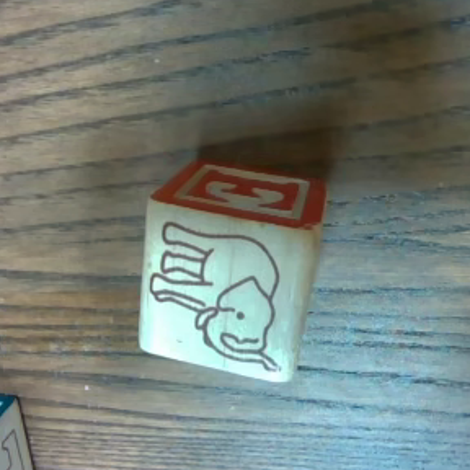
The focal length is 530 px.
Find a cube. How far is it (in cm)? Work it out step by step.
Pixel: (232, 239)
Opposite edges: (145, 255), (312, 283)
Size in pixels = √((312 − 145)² + (283 − 255)²) = 169 px
Real size ≈ 2.9 cm
Depth = focal length × real size / size in pixels = 530 × 2.9 / 169 = 9.1 cm
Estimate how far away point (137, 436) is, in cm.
14.6
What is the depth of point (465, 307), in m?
0.12
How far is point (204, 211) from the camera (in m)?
0.09
